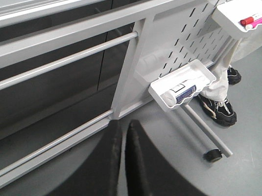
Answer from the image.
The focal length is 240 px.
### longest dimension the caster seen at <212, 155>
7.7 centimeters

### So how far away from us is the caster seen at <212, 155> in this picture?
104.7 centimeters

